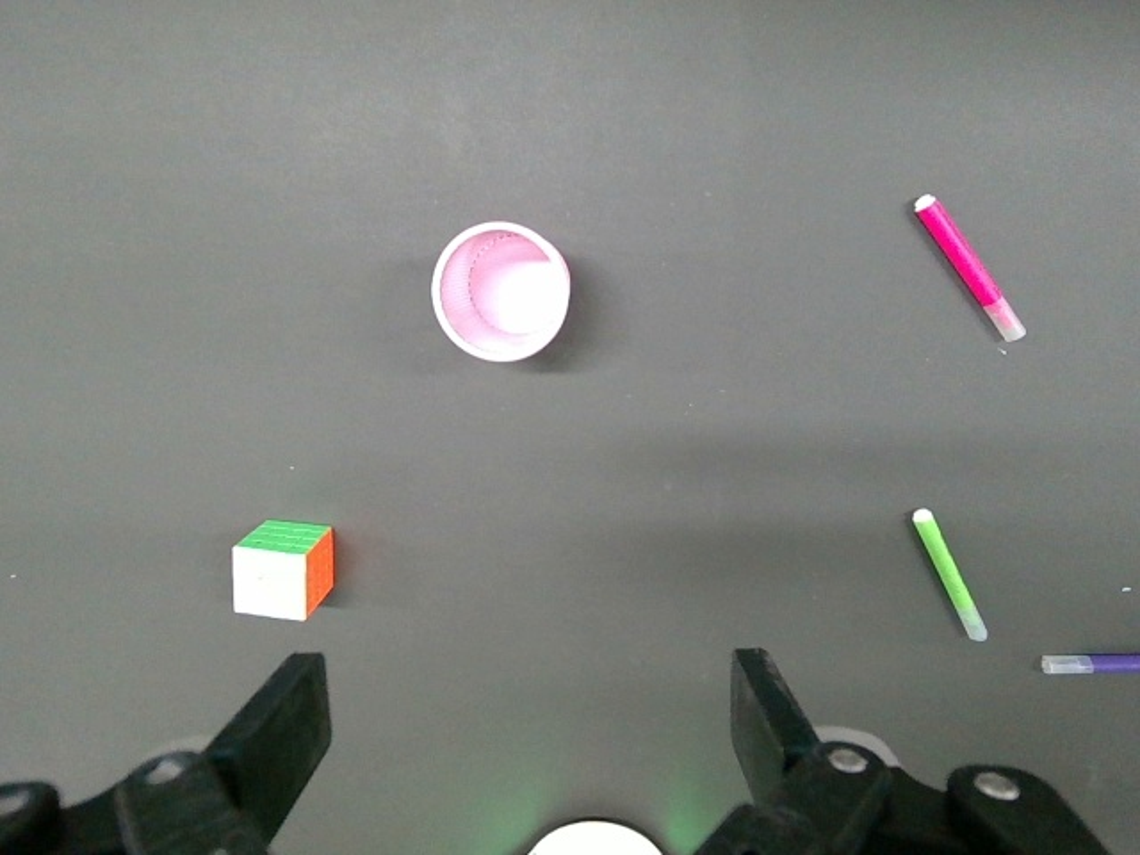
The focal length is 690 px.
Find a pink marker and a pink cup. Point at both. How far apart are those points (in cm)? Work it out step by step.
Pink marker: at (952, 241), depth ≈ 50.7 cm
Pink cup: at (501, 280), depth ≈ 54.1 cm
Offset in the image plane ≈ 33.7 cm
Depth offset = 54.1 − 50.7 = 3.4 cm
Straight-line distance = √(offset in the image plane² + depth offset²) = √(33.7² + 3.4²) = 33.9 cm
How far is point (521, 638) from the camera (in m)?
0.626
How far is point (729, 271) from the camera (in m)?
0.531
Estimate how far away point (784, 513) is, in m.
0.581
